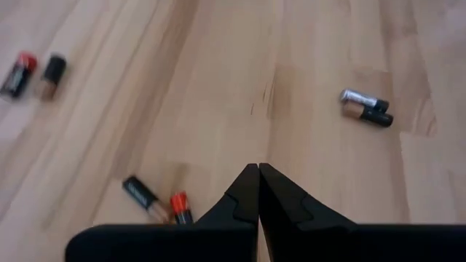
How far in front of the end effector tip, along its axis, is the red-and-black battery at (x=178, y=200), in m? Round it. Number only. 0.07
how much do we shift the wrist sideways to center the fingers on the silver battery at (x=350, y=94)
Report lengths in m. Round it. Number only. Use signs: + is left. -0.11
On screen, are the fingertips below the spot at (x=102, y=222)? no
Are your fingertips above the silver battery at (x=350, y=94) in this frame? no
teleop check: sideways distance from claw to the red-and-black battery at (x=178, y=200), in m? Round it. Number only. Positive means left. +0.06
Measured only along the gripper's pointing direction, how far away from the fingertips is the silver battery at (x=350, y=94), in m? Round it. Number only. 0.15
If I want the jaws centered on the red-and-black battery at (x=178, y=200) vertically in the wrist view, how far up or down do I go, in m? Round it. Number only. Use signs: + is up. -0.06
